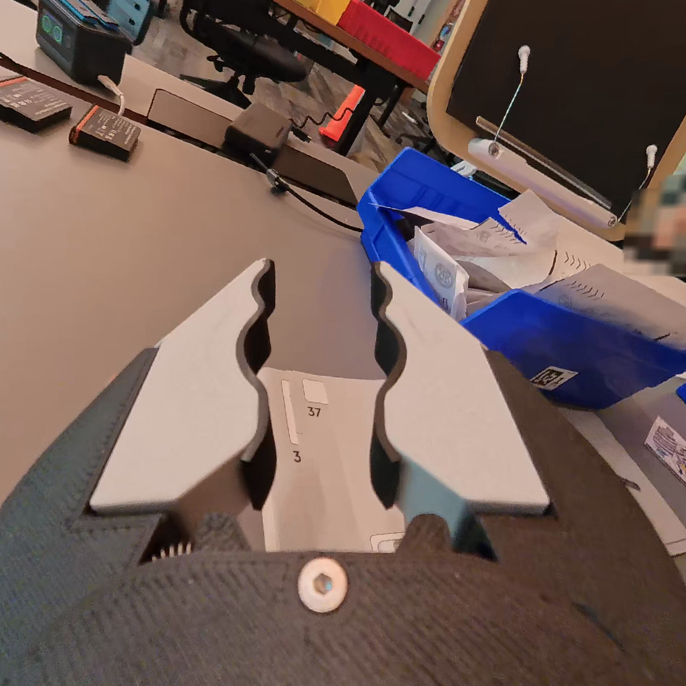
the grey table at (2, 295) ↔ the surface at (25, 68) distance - 281 millimeters.
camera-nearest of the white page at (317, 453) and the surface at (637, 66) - The white page at (317, 453).
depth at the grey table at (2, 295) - 190 millimeters.
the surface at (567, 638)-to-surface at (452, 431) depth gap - 27 millimeters.
